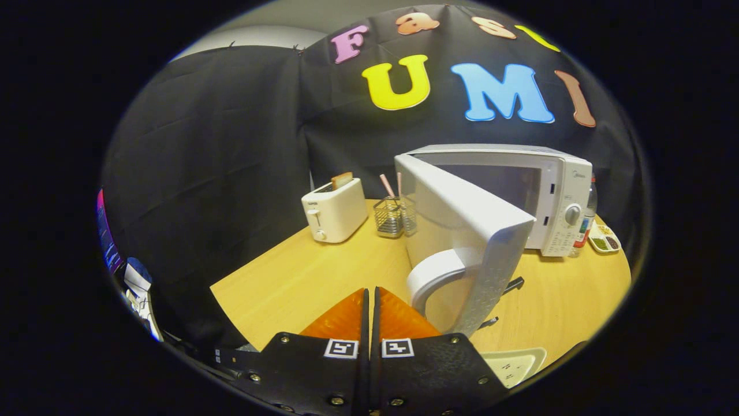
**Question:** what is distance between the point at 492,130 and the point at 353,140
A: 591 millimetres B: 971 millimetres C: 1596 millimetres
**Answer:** A: 591 millimetres

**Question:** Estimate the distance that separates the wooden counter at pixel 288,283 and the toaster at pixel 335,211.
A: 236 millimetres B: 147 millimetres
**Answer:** A: 236 millimetres

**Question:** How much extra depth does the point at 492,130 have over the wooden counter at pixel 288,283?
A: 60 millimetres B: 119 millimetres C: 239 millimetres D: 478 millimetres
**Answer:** B: 119 millimetres

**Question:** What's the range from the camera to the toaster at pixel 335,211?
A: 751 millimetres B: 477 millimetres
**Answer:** B: 477 millimetres

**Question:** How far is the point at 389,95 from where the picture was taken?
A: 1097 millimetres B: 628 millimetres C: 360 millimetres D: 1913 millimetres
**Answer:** B: 628 millimetres

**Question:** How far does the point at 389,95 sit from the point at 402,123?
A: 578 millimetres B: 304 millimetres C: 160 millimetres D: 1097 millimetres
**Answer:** C: 160 millimetres

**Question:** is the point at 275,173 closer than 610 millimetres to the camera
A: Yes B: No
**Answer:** B: No

